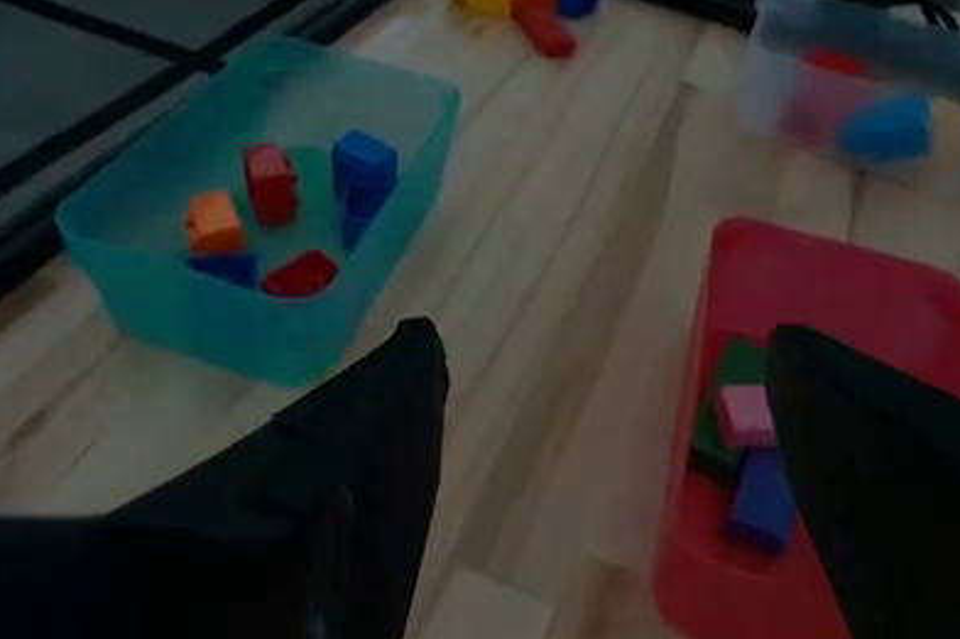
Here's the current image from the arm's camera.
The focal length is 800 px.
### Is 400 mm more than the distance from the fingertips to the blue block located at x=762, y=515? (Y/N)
Y

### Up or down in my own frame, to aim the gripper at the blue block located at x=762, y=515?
down

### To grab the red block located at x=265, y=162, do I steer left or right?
left

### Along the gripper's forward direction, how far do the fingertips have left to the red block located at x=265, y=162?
310 mm

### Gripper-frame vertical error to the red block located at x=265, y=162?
56 mm down

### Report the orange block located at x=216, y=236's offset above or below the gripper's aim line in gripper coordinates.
78 mm down

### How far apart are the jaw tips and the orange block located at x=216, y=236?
317 mm

